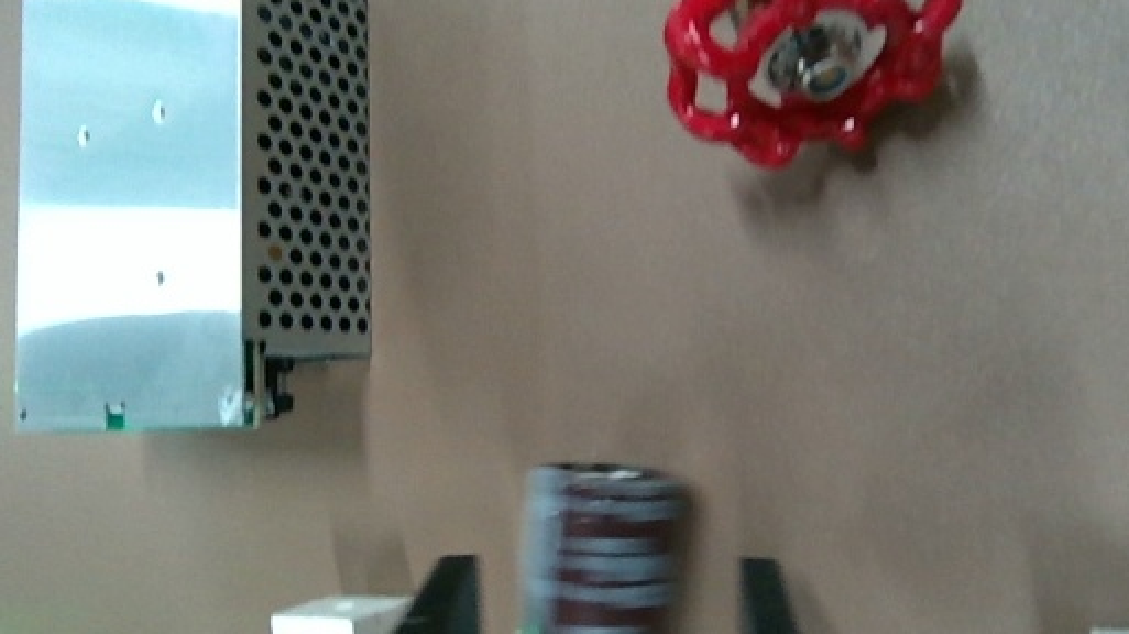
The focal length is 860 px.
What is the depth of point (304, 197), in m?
0.21
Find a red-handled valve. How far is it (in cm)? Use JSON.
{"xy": [808, 20], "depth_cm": 12.8}
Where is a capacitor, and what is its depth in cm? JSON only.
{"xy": [601, 591], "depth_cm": 16.5}
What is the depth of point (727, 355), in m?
0.18
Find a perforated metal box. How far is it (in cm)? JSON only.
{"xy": [190, 168], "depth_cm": 20.3}
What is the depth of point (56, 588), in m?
0.29
